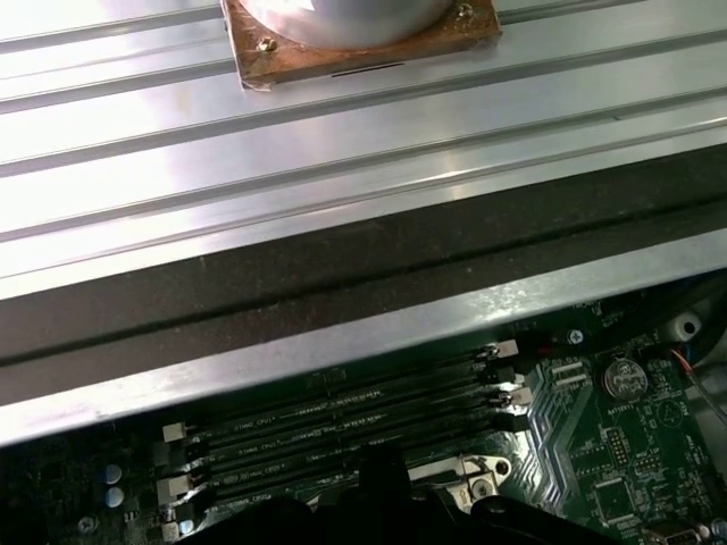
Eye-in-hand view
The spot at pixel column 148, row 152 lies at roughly 9.9 inches from the camera.
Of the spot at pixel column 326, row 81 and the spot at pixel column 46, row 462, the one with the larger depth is the spot at pixel column 326, row 81.
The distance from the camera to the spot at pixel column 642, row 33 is 11.2 inches.
